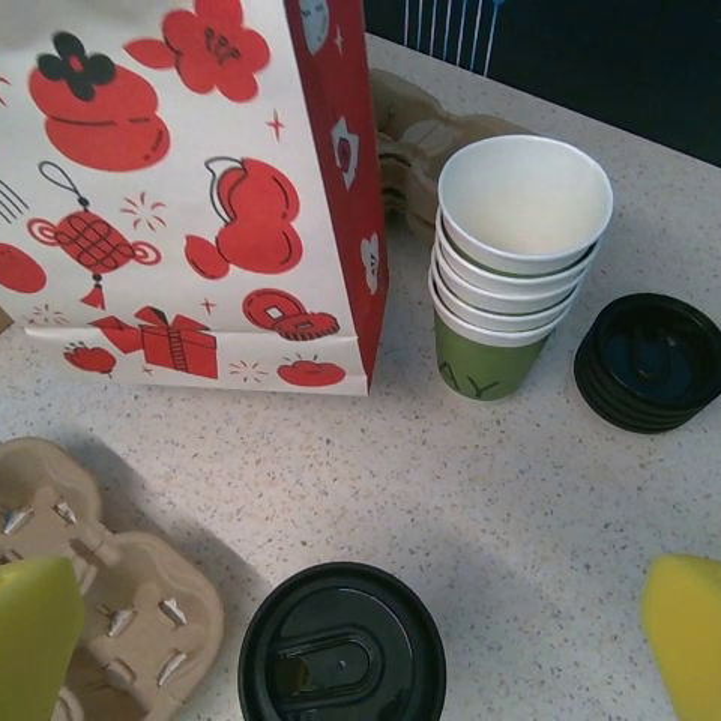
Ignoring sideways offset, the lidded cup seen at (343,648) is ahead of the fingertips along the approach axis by 9.9 cm.
